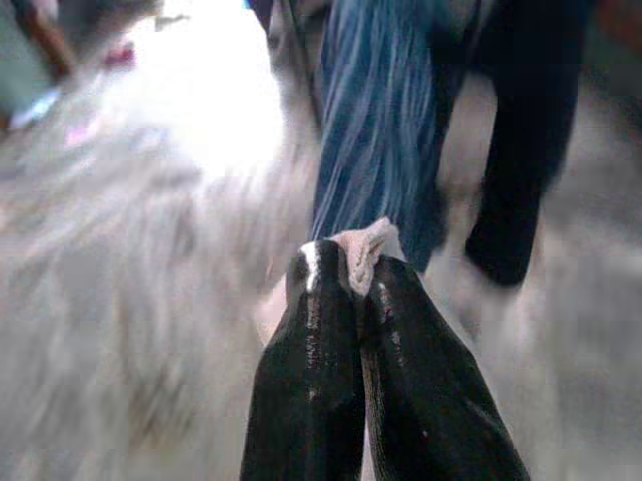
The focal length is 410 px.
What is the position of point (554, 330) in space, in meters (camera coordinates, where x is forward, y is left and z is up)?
(0.767, -0.434, -0.173)

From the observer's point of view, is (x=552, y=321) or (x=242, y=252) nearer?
(x=552, y=321)

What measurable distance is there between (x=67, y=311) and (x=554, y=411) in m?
1.066

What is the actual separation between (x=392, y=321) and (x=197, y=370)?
85.4 centimetres

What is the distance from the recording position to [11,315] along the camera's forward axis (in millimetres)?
1004

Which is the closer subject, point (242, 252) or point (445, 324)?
point (445, 324)

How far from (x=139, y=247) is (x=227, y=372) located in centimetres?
47.4

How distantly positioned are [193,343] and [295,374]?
0.886 meters

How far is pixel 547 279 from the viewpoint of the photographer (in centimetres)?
84.0

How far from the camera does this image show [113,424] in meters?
0.800

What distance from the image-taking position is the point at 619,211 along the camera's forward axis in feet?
2.995

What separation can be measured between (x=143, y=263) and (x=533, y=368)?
0.919 meters

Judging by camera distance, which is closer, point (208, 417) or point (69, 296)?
point (208, 417)

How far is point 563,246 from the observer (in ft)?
2.899

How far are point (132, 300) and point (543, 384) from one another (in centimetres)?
89.3

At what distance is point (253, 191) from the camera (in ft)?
3.802

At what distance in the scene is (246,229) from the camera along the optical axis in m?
1.064

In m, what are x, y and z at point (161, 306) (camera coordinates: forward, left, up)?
(0.948, 0.387, -0.157)

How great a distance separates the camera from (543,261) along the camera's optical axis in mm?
869

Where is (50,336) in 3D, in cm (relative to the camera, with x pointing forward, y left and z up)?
(94.5, 64.7, -22.8)

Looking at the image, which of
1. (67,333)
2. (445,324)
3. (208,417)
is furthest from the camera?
(67,333)

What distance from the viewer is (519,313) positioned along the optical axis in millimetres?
800

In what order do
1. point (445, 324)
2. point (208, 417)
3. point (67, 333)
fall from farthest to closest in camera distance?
point (67, 333)
point (208, 417)
point (445, 324)
